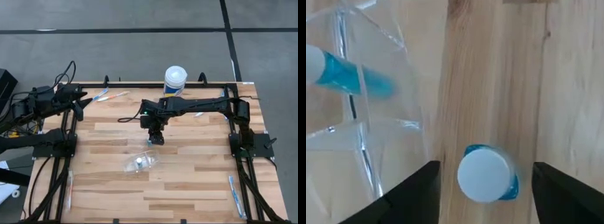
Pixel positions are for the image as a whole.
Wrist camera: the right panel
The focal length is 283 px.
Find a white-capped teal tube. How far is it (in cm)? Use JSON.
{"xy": [485, 176], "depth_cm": 11.5}
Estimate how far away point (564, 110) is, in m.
0.19
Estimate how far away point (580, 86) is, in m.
0.19
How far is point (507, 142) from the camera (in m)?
0.20
